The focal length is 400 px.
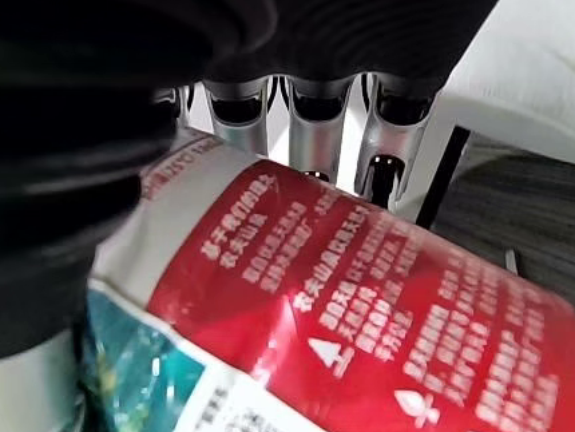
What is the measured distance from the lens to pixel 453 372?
0.071 m

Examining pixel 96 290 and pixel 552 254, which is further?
pixel 552 254

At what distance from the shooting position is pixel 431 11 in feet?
0.202

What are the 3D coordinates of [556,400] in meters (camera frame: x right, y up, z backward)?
(0.046, -0.031, -0.068)

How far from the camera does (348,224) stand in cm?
8.6

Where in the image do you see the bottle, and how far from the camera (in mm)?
(377, 352), 72 mm

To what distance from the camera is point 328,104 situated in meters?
0.125

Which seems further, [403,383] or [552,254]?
[552,254]

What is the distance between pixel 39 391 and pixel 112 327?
1.4 centimetres

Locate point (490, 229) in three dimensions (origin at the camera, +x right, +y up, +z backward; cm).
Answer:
(45.1, -3.0, -90.1)

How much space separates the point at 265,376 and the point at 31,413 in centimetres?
4.0

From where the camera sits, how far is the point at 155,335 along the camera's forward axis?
7.1 centimetres

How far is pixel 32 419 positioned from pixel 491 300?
86 mm

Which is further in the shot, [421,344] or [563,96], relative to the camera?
[563,96]

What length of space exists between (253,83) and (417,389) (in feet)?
0.301

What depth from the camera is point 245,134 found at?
5.62 inches

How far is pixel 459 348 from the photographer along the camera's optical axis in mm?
73

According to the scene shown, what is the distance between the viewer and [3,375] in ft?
0.195
